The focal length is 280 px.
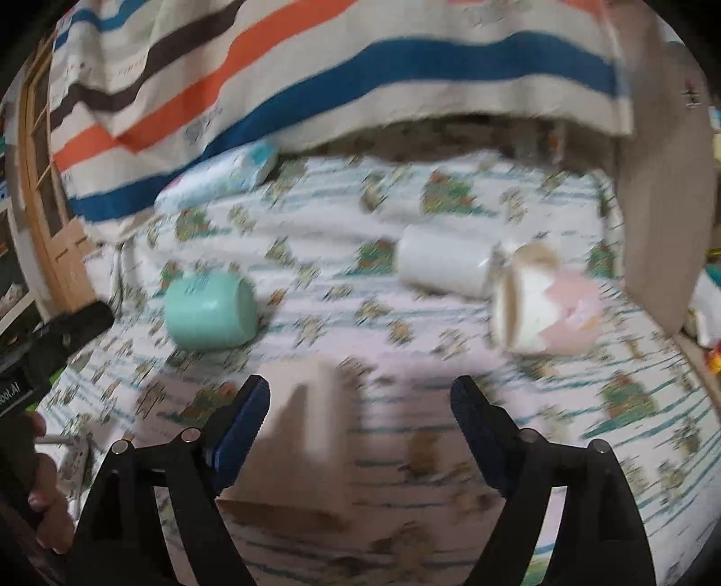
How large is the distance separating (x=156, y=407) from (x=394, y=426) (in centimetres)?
25.0

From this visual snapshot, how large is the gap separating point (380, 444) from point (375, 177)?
12.05 inches

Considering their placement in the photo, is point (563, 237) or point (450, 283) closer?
point (450, 283)

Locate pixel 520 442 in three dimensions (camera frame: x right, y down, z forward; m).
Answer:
(0.047, 0.041, 0.064)

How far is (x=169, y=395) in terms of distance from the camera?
241mm

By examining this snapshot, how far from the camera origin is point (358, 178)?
33.7 cm

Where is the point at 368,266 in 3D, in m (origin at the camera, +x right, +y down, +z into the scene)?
(0.013, -0.056, 0.412)

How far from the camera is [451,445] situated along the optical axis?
0.173 meters

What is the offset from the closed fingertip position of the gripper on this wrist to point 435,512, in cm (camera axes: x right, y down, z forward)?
(4.5, 9.3, 0.3)

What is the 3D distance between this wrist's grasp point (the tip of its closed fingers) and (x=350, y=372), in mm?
127

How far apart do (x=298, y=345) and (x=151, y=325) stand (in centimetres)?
31.1

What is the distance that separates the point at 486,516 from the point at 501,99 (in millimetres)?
449

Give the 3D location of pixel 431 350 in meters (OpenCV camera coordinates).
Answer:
(0.069, 0.046, 0.262)

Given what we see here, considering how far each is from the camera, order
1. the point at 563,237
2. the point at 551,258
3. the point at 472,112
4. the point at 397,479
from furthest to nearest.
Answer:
the point at 563,237
the point at 472,112
the point at 551,258
the point at 397,479

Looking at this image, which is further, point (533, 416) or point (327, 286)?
point (327, 286)

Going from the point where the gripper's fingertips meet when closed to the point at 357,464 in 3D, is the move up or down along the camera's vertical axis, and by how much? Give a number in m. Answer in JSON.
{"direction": "down", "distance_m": 0.076}

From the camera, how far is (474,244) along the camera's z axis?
286 mm

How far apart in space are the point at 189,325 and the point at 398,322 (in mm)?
229

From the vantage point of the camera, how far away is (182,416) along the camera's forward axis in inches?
8.50

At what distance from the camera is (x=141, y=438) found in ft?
0.623

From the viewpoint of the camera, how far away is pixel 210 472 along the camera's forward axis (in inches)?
2.37

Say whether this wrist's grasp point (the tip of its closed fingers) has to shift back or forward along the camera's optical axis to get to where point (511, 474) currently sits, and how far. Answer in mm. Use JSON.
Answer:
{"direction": "back", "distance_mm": 72}

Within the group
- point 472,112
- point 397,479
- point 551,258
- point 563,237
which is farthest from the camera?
point 563,237

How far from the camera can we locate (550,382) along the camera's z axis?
20.2 cm

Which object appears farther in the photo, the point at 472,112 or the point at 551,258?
the point at 472,112

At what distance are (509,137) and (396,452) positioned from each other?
53.5 cm

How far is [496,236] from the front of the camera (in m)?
0.355
